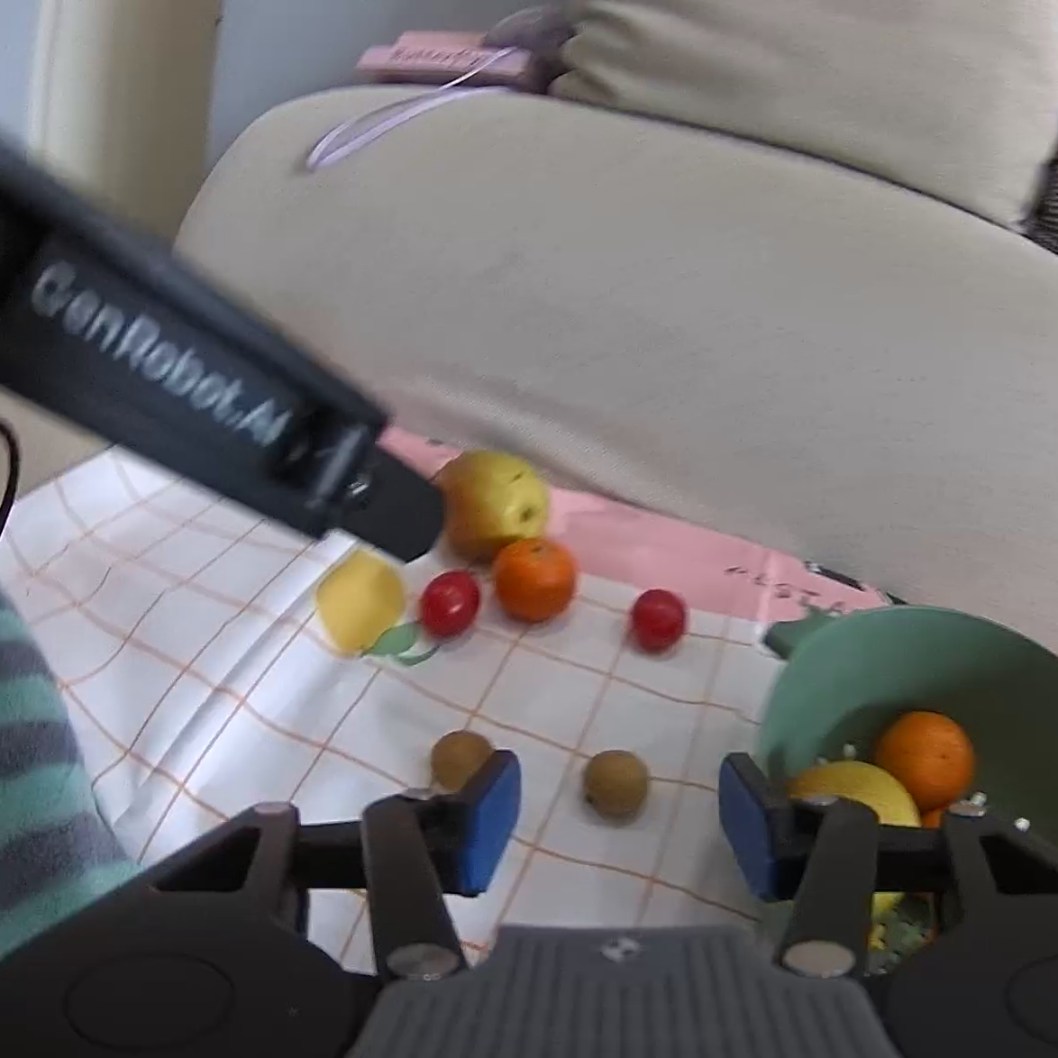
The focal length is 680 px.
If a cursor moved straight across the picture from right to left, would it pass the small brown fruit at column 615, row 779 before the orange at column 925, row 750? no
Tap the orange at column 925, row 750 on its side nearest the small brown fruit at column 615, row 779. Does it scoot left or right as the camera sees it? right
